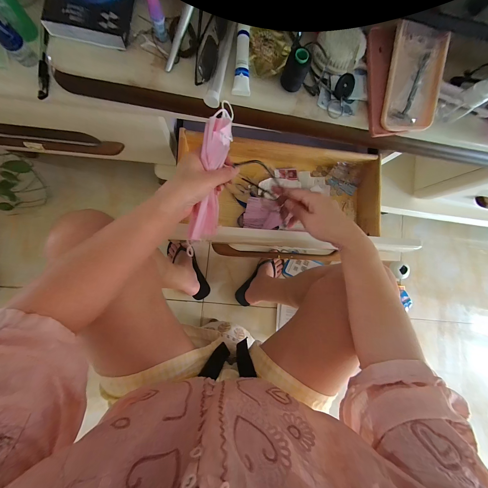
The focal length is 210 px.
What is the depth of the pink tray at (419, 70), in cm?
33.9
